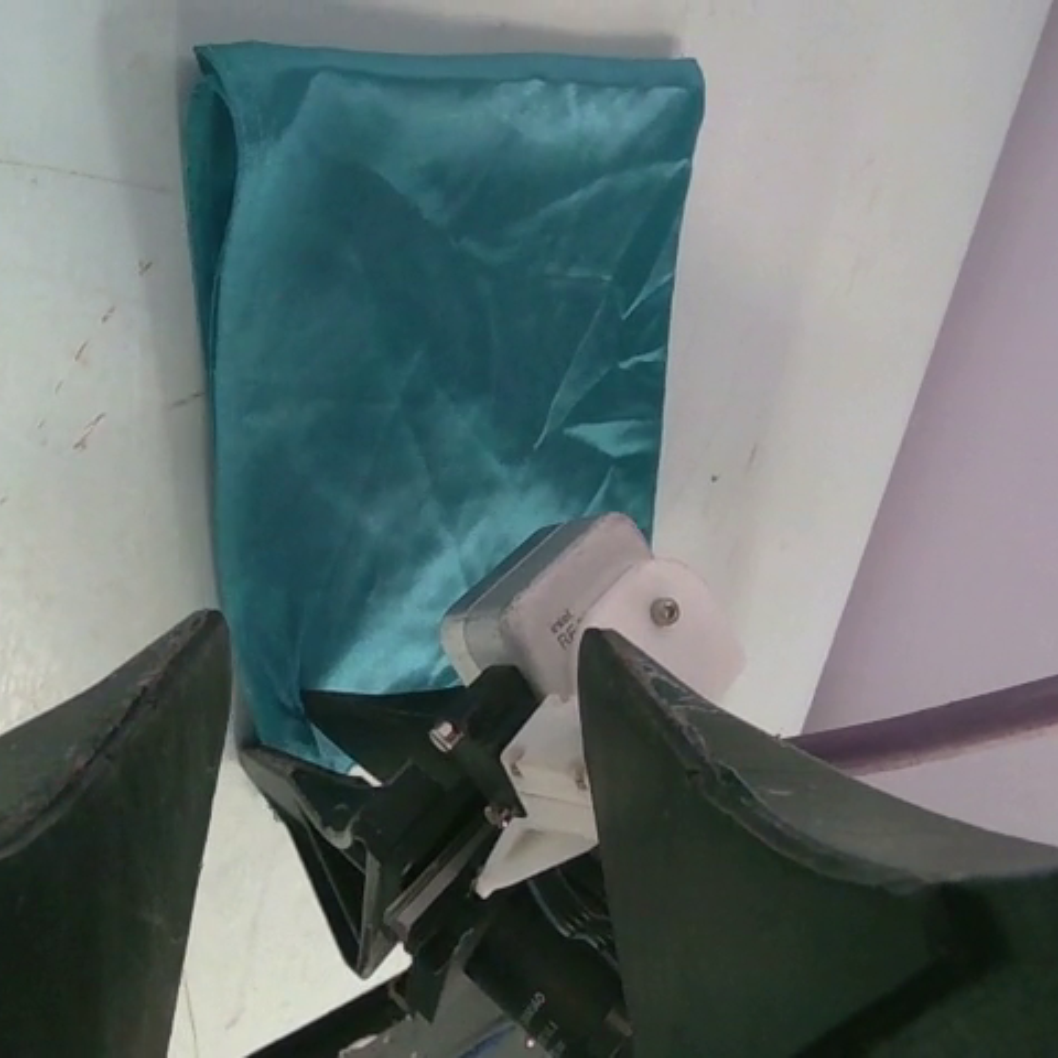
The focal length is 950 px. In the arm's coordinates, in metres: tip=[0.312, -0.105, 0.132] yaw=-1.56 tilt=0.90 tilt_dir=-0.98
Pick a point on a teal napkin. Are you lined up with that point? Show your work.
Teal napkin: pixel (437, 199)
Where the gripper would land if lowered vertically: (25, 457)
Error right in the image ~ 0.144 m
Error up in the image ~ 0.047 m
Image right, in the arm's axes = (cos(yaw), sin(yaw)) = (cos(-1.56), sin(-1.56)) = (0.011, -1.000)
Image up, in the arm's axes = (-sin(yaw), cos(yaw)) = (1.000, 0.011)
Move = error right * image right + error up * image up = 0.144 * (0.011, -1.000) + 0.047 * (1.000, 0.011) = (0.049, -0.143) m
Target = tip + move = (0.312, -0.105) + (0.049, -0.143) = (0.361, -0.248) m
Length of the move = sqrt(0.049**2 + (-0.143)**2) = 0.151 m
Lined up (within 0.02 m)? 0.151 >= 0.02, so no
